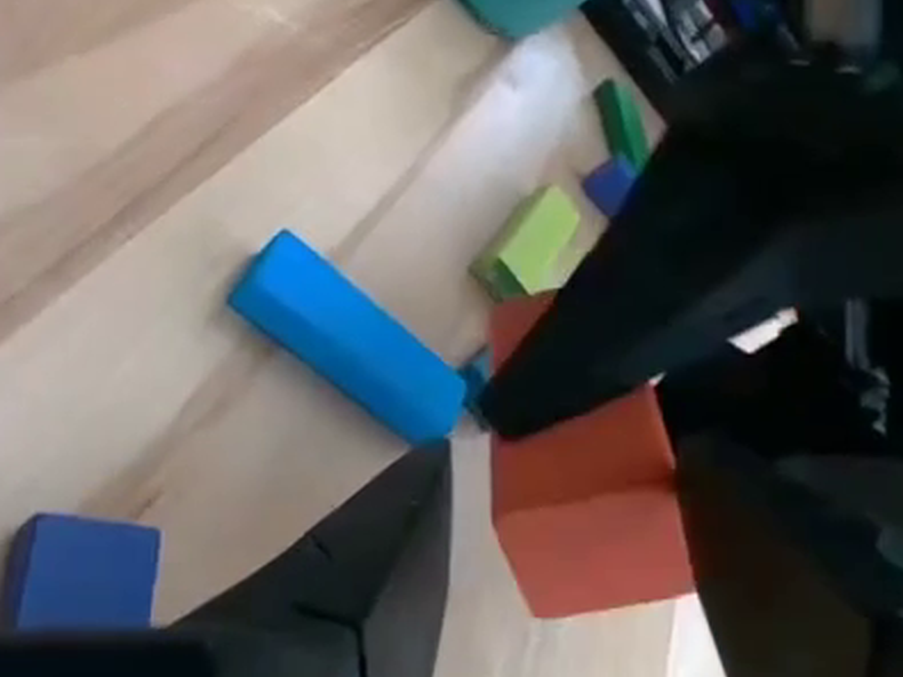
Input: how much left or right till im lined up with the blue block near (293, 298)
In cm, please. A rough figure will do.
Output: The lateral offset of the blue block near (293, 298) from the gripper fingertips is 6 cm to the left.
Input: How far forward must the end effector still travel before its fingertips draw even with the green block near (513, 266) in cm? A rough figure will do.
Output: The forward offset of the green block near (513, 266) from the gripper's fingertips along the gripper's axis is 19 cm.
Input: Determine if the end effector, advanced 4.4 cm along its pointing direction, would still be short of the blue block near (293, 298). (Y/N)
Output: Y.
